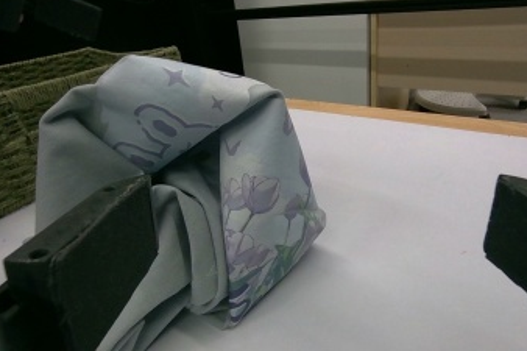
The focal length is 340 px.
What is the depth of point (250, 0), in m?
1.687
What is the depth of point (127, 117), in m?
0.187
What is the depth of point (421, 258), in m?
0.245
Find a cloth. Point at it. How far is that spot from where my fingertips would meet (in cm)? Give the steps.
Where the fingertips would meet: at (316, 189), depth ≈ 11.2 cm
Cloth: at (187, 124), depth ≈ 18.9 cm
Forward = object depth − fingertip depth = 18.9 − 11.2 = 7.7 cm
Right of the fingertips ≈ -6.5 cm
Down from the fingertips ≈ -3.1 cm
Distance = √(forward² + right² + down²) = √(7.7² + (-6.5)² + (-3.1)²) = 10.5 cm
